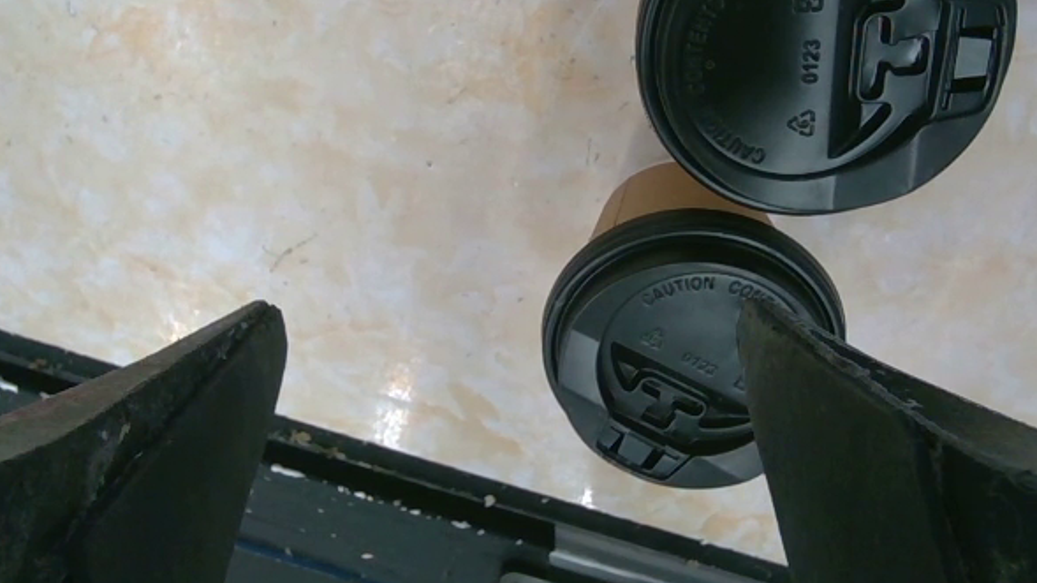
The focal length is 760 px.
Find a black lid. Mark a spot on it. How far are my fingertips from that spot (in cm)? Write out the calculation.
Where the fingertips would meet: at (510, 314), depth ≈ 14.9 cm
Black lid: at (828, 11), depth ≈ 17.5 cm
Ahead = object depth - fingertip depth = 17.5 - 14.9 = 2.6 cm
Right of the fingertips ≈ 7.3 cm
Down from the fingertips ≈ -6.6 cm
Total distance = sqrt(ahead^2 + right^2 + down^2) = sqrt(2.6^2 + 7.3^2 + (-6.6)^2) = 10.2 cm
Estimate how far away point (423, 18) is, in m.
0.290
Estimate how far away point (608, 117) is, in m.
0.296
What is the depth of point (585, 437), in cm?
23.9
